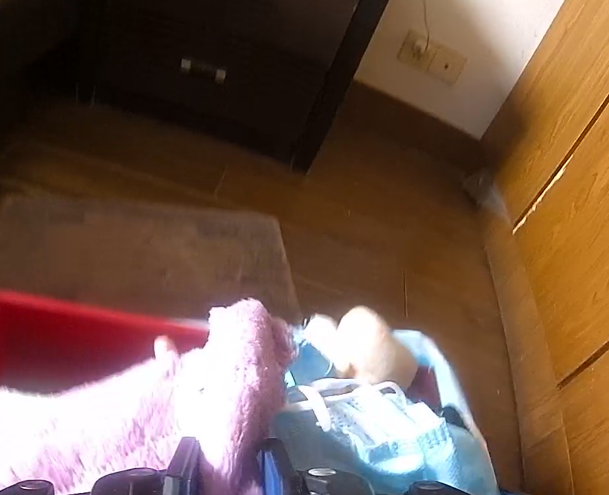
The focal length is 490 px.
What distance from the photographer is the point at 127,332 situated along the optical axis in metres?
0.253

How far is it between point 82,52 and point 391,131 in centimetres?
80.3

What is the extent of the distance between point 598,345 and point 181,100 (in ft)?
2.806

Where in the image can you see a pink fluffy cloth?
[132, 419]

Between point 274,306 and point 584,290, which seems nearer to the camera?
point 274,306

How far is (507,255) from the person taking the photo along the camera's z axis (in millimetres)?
994

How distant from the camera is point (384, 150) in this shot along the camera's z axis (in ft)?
4.097

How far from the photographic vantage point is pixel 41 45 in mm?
724

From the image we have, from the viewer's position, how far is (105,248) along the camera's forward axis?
38.5 cm

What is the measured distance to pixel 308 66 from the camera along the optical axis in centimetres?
86.0

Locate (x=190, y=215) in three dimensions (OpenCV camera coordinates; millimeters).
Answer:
(-104, -31, 447)

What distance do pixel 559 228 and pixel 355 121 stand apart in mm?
643

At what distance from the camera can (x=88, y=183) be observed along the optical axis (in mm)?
783

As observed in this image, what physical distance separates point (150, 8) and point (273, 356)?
856mm

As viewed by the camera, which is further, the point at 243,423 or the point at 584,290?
the point at 584,290

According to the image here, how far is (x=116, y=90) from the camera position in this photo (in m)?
0.929

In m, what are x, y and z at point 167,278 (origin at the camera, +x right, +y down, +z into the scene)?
(-0.110, 0.024, 0.385)

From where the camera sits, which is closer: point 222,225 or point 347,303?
point 222,225

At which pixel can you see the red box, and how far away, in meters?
(53, 327), 0.245 meters
